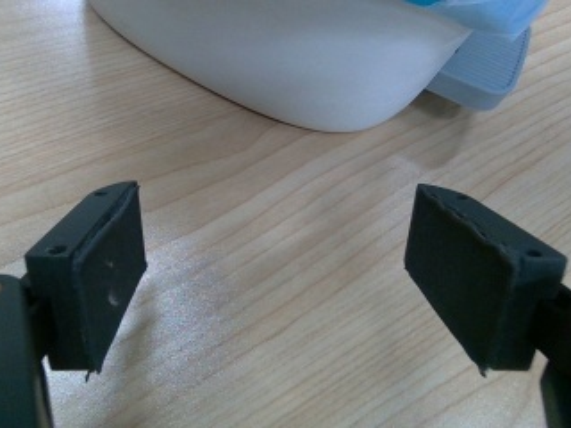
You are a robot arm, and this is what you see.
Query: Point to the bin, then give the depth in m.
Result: column 275, row 54, 0.13 m
